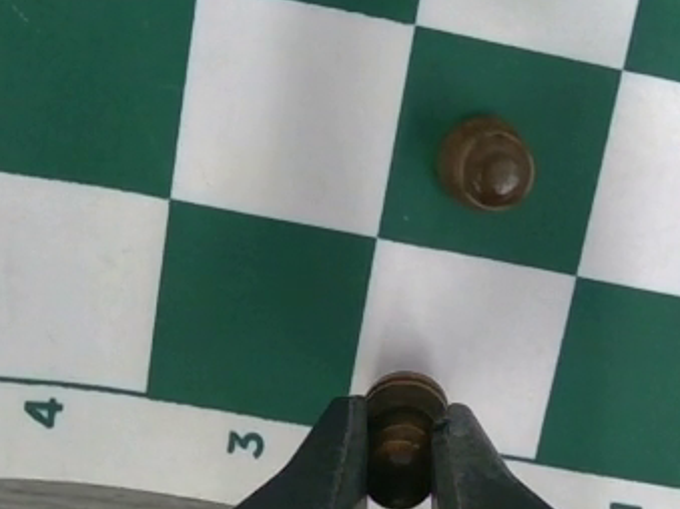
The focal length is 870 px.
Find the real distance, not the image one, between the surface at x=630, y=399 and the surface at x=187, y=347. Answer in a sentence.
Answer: Taking depth into account, the surface at x=630, y=399 and the surface at x=187, y=347 are 8.3 centimetres apart.
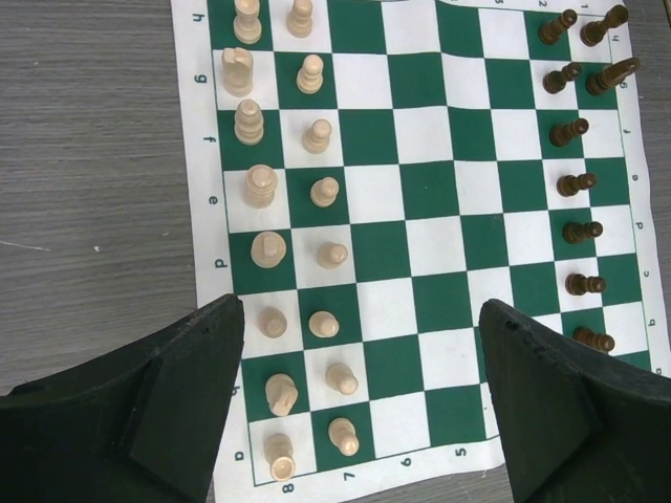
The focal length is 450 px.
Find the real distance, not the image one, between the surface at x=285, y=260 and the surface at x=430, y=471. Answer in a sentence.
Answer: Taking depth into account, the surface at x=285, y=260 and the surface at x=430, y=471 are 16.4 centimetres apart.
